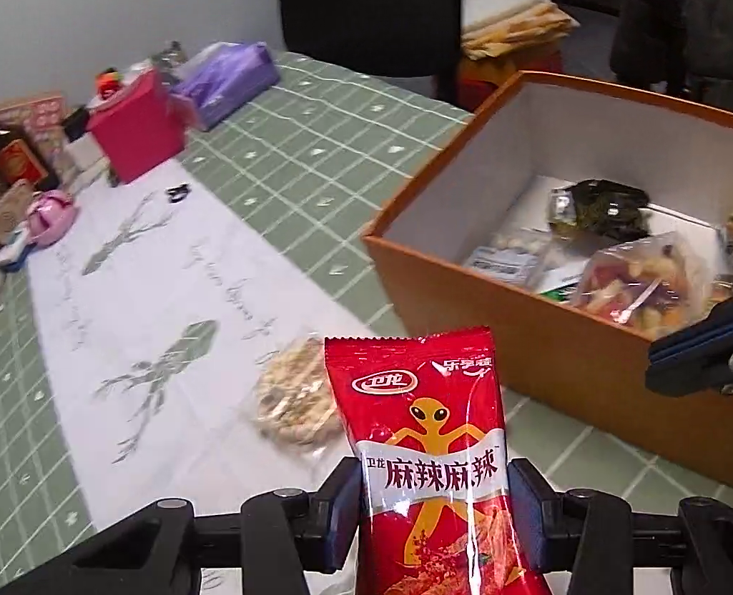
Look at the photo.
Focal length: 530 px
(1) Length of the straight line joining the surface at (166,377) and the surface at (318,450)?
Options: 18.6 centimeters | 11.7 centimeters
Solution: 18.6 centimeters
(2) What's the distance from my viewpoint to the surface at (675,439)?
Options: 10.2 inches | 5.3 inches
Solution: 10.2 inches
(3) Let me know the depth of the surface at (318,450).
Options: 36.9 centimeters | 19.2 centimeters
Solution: 36.9 centimeters
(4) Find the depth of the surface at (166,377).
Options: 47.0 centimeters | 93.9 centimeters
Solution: 47.0 centimeters
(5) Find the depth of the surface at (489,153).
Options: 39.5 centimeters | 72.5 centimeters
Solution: 39.5 centimeters
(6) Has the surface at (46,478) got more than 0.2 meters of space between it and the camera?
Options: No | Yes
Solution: Yes
